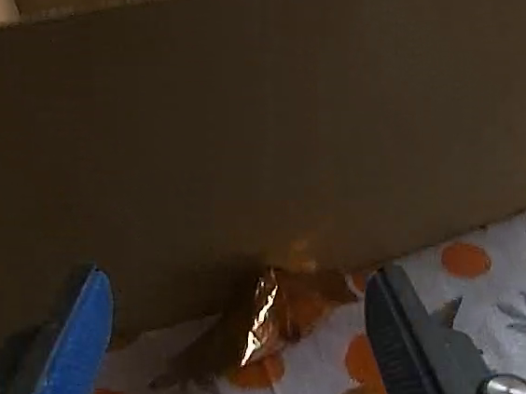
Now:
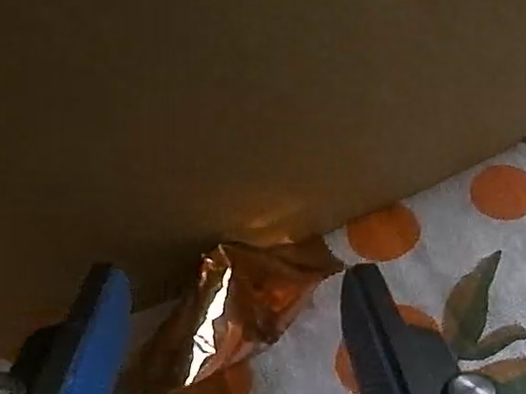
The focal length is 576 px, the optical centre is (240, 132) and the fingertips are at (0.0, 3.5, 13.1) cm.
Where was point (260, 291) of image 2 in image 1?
[293, 307]
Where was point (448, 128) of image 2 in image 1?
[429, 208]
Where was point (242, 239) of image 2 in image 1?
[286, 268]
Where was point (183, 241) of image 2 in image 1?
[237, 270]
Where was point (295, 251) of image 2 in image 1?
[321, 282]
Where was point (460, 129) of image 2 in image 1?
[437, 213]
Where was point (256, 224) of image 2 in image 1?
[293, 261]
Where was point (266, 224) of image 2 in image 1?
[301, 262]
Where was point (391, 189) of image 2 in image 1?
[386, 250]
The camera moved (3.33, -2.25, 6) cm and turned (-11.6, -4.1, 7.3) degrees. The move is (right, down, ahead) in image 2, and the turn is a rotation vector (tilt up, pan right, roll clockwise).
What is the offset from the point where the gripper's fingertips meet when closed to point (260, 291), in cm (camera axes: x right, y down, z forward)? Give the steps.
Match in image 1: (293, 307)
Lens distortion: small
Without the rotation = (293, 307) rotated by (11.6, 4.1, -7.3) degrees = (346, 176)
Disparity in y = 176 − 291 = -115 px
Pixels from centre = 176 − 132 = 44 px
Depth = (focal length × move down − pixels from centre × move ahead) ÷ disparity = (576 × (-2.25) − 44 × 6) ÷ (-115) = (-1296 − 264) ÷ (-115) = -1560 ÷ (-115) = 13.6 cm
Right of the camera = (x − centre x) × depth ÷ focal length = (260 − 240) × 13.6 ÷ 576 = 0.5 cm
Down from the camera = (y − centre y) × depth ÷ focal length = (291 − 132) × 13.6 ÷ 576 = 3.8 cm
From the fingertips = (right, down, depth) − fingertips = (0.5, 3.8, 13.6) − (0.0, 3.5, 13.1) = (0.5, 0.3, 0.5) cm
Between the fingers? yes
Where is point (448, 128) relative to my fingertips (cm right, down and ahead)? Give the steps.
Match in image 1: (429, 208)
Lens distortion: small
Without the rotation = (429, 208) rotated by (11.6, 4.1, -7.3) degrees = (476, 64)
Disparity in y = 64 − 128 = -64 px
Pixels from centre = 64 − 132 = -68 px
Depth = (focal length × move down − pixels from centre × move ahead) ÷ disparity = (576 × (-2.25) − (-68) × 6) ÷ (-64) = (-1296 − (-408)) ÷ (-64) = -888 ÷ (-64) = 13.9 cm
Right of the camera ≈ 5.3 cm
Down from the camera ≈ -0.1 cm
From the fingertips = (right, down, depth) − fingertips = (5.3, -0.1, 13.9) − (0.0, 3.5, 13.1) = (5.3, -3.6, 0.8) cm
Between the fingers? no
